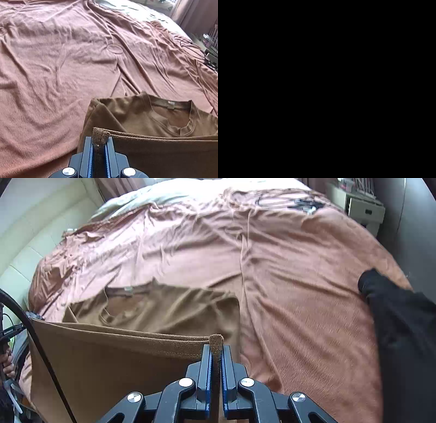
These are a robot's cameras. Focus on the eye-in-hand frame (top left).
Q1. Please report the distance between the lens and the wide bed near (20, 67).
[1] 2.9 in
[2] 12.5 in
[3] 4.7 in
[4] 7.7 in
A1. [2] 12.5 in

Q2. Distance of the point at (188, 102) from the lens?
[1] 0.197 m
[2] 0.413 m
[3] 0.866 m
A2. [2] 0.413 m

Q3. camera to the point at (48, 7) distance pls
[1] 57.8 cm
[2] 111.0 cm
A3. [1] 57.8 cm

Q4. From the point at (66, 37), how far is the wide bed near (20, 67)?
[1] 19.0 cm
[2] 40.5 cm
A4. [1] 19.0 cm

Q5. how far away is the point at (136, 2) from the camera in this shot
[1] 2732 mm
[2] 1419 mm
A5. [2] 1419 mm

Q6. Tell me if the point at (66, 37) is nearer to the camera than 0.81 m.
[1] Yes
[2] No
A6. [1] Yes

